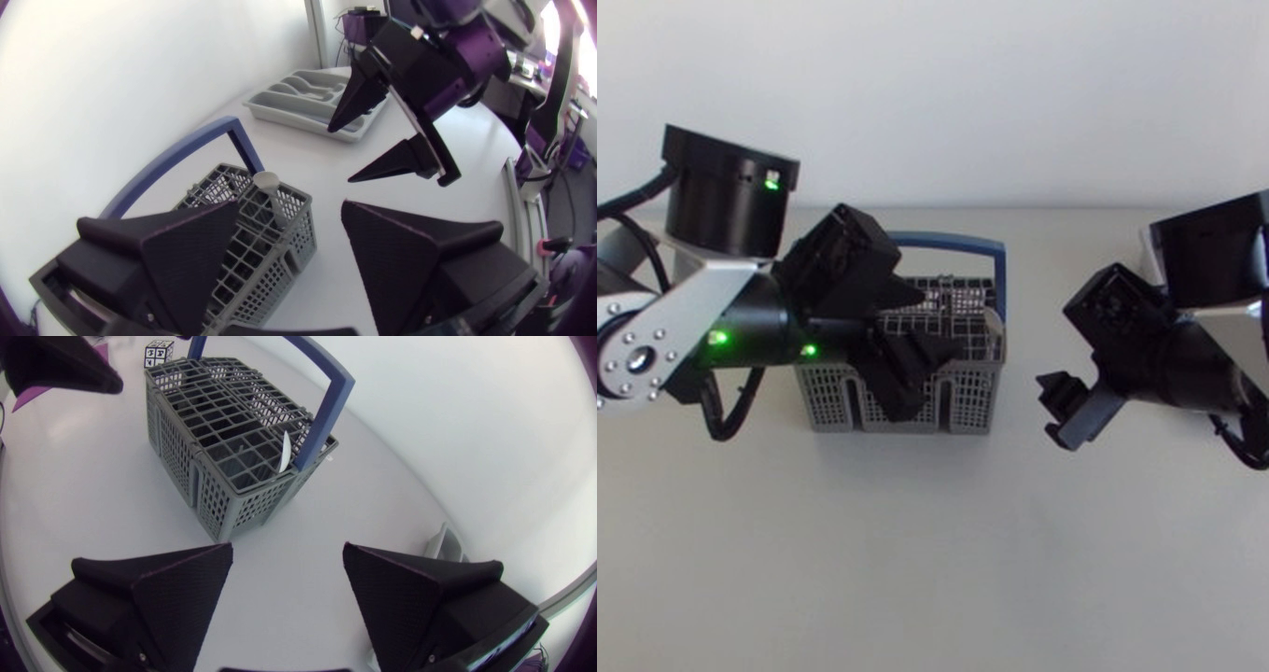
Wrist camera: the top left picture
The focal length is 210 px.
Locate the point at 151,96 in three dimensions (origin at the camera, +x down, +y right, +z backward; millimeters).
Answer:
(-168, -417, -525)

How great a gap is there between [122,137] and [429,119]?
2.226 feet

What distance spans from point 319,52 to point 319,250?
2.777ft

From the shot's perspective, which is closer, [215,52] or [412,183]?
[412,183]

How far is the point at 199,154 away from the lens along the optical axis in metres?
0.539

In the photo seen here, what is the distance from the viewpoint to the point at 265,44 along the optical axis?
2.926 ft

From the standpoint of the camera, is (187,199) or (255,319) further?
(187,199)

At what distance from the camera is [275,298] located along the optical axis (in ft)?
0.684

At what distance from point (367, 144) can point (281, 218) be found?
12.16 inches

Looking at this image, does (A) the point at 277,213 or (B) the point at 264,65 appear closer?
(A) the point at 277,213

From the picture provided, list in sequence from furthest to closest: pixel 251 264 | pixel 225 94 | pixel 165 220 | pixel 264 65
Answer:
pixel 264 65, pixel 225 94, pixel 251 264, pixel 165 220

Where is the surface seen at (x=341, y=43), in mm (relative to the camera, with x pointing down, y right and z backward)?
(-781, 367, -1344)

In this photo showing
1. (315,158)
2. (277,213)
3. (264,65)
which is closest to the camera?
(277,213)

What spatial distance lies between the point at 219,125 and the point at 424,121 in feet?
0.582

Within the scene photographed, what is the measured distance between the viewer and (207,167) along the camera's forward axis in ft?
1.599

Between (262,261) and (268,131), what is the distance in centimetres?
41.9

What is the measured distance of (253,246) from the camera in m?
0.185

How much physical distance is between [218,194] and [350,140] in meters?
0.298

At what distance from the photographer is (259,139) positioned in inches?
21.13

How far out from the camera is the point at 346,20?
1158mm

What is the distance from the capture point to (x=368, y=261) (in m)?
0.073

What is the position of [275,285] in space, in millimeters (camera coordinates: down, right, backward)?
(145, -16, -196)

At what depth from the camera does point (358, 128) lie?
0.486 metres
